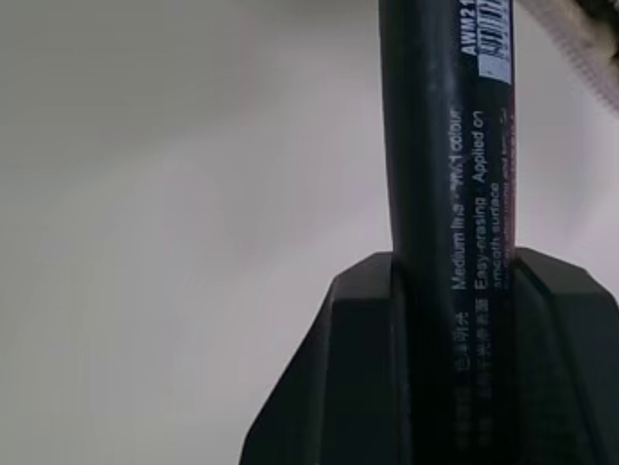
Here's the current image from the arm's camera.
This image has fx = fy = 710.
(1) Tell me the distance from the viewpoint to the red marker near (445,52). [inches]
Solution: About 3.3 inches
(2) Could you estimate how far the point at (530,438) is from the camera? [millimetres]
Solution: About 78 millimetres
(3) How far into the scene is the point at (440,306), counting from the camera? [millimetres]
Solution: About 82 millimetres
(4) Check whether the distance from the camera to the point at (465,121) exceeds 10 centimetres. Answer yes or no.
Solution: No
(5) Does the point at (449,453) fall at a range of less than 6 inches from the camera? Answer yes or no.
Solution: Yes
